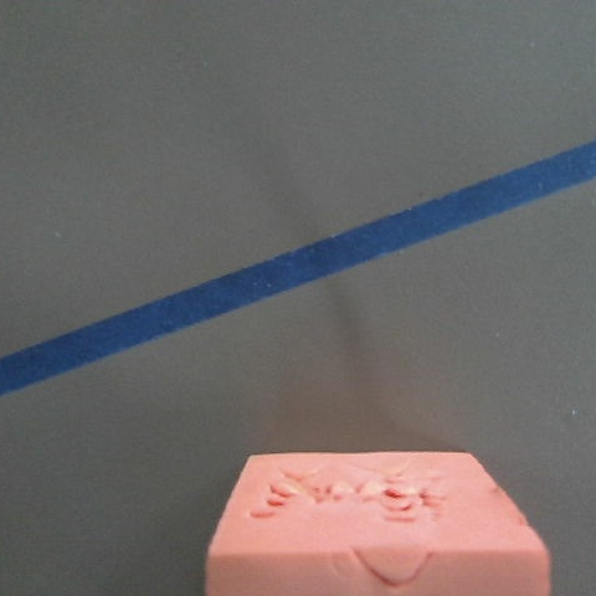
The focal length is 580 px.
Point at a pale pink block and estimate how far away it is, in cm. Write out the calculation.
Location: (417, 522)
Edges: (219, 523), (527, 523)
Span in pixels = 527 - 219 = 308 px
True span ~ 6.0 cm
Depth = focal length * true span / span in pixels = 580 * 6.0 / 308 = 11.3 cm
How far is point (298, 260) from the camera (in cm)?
15.8
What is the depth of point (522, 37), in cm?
15.8
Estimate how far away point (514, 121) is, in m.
0.158
